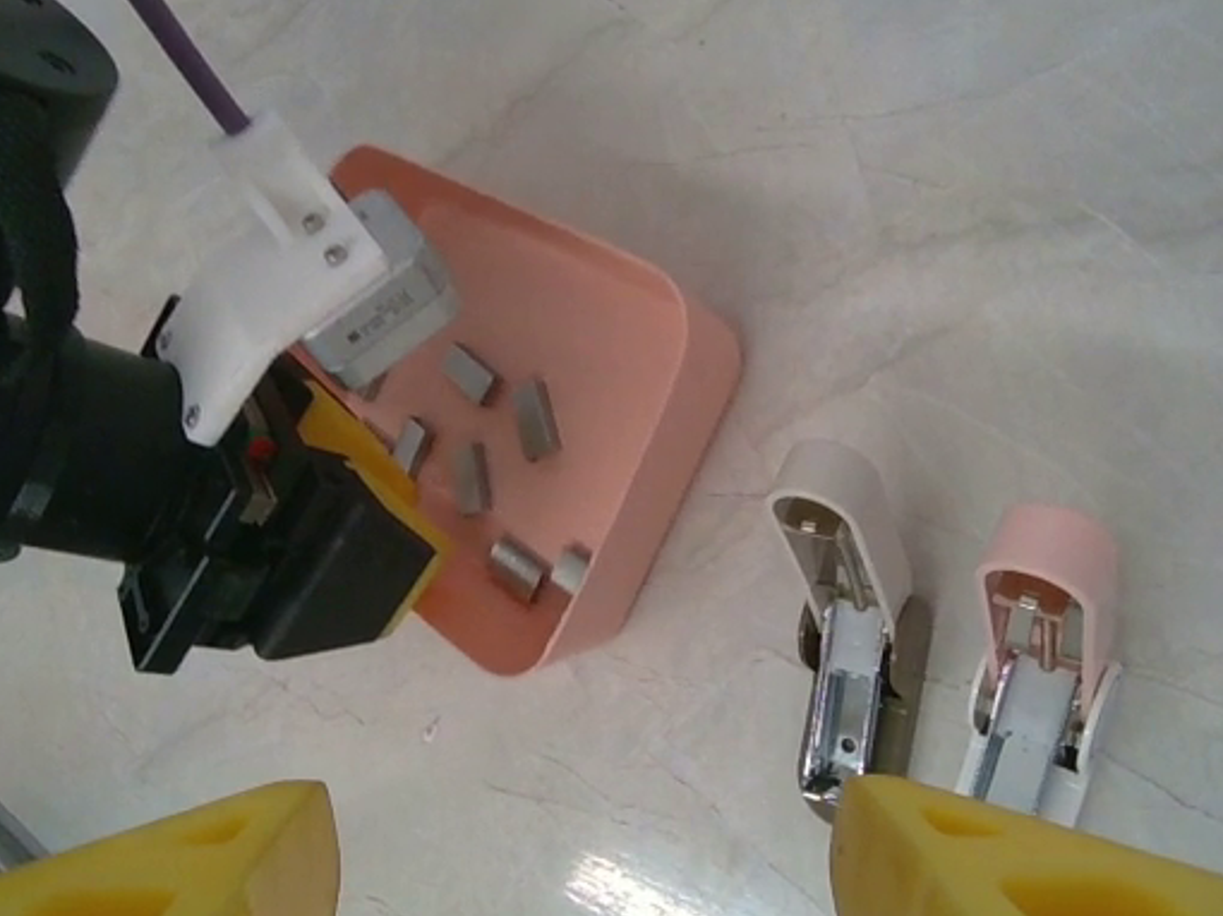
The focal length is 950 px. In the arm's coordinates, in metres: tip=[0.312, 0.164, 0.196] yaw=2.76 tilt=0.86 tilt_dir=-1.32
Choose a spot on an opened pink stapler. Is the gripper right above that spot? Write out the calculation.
Opened pink stapler: pixel (1034, 701)
Going straight down, the gripper lands at: (970, 725)
Gap right in the image: about 0.016 m
Gap up in the image: about 0.006 m
Image right, in the arm's axes = (cos(yaw), sin(yaw)) = (cos(2.76), sin(2.76)) = (-0.928, 0.372)
Image up, in the arm's axes = (-sin(yaw), cos(yaw)) = (-0.372, -0.928)
Move = gap right * image right + gap up * image up = 0.016 * (-0.928, 0.372) + 0.006 * (-0.372, -0.928) = (-0.017, 0.000) m
Goal = tip + move = (0.312, 0.164) + (-0.017, 0.000) = (0.295, 0.164) m
Length of the move = sqrt((-0.017)^2 + 0.000^2) = 0.017 m
Lined up (within 0.02 m)? 0.017 < 0.02, so yes
